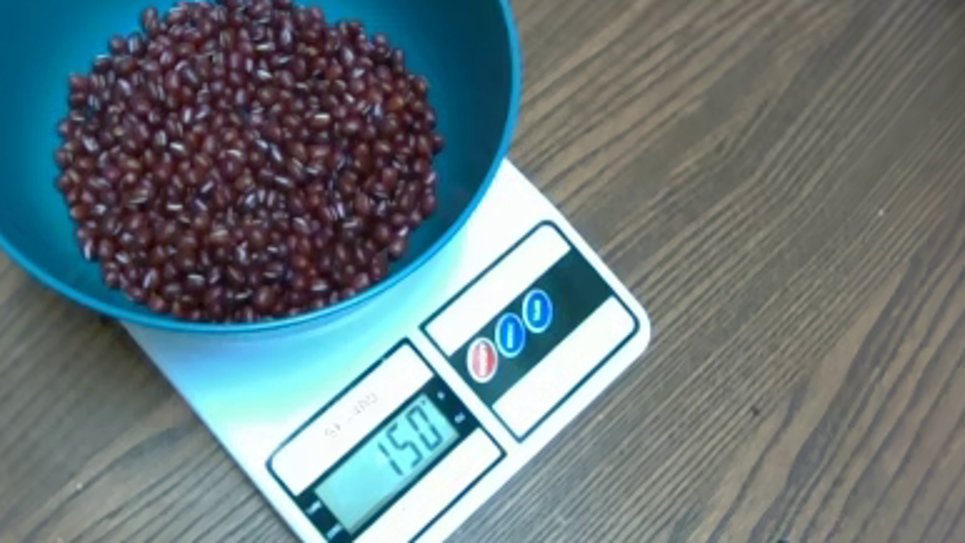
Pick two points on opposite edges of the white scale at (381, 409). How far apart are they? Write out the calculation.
Real size: about 15.1 cm
Opposite edges: (245, 470), (556, 211)
Apparent size = sqrt((556 - 245)^2 + (470 - 211)^2) = 405 px
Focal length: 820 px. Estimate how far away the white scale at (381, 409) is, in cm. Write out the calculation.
Distance = focal length * real size / apparent size = 820 * 15.1 / 405 = 30.6 cm
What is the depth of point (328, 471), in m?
0.282
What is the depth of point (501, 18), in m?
0.242
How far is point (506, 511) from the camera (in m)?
0.299
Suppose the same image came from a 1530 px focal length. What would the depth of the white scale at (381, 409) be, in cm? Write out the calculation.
Distance = focal length * real size / apparent size = 1530 * 15.1 / 405 = 57.0 cm
